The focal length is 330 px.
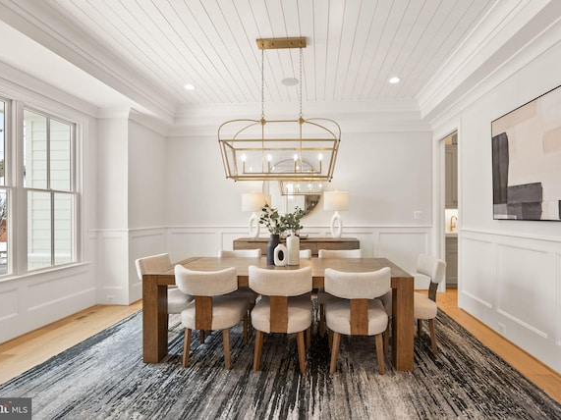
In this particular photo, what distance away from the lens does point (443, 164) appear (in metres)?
5.00

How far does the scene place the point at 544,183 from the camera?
2547mm

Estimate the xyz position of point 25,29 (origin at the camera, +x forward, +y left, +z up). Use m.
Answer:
(2.46, 1.91, 1.35)

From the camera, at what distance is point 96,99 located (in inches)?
157

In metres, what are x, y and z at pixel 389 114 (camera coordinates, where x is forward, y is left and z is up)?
(5.06, -1.66, 1.46)

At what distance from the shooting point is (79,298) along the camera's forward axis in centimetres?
406

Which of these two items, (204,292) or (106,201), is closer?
(204,292)

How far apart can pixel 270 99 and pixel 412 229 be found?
2.93 metres

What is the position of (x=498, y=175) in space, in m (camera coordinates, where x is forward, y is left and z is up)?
(3.20, -2.10, 0.34)

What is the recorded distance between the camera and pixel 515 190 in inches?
115

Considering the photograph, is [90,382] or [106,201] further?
[106,201]

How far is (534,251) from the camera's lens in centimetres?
272

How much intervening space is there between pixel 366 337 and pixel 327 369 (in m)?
0.80

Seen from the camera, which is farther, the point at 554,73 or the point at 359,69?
the point at 359,69

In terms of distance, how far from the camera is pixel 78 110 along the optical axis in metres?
4.01

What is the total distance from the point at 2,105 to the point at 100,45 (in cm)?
110

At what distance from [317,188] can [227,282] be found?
10.3 feet

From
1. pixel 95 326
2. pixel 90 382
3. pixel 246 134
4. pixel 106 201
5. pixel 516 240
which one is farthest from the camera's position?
pixel 246 134

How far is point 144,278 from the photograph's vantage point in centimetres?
265

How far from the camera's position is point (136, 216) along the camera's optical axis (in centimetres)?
460

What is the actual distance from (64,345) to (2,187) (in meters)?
1.60

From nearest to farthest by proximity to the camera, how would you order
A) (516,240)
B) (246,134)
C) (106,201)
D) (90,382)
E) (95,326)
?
(90,382) < (516,240) < (95,326) < (106,201) < (246,134)

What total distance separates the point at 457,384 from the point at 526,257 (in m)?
1.29
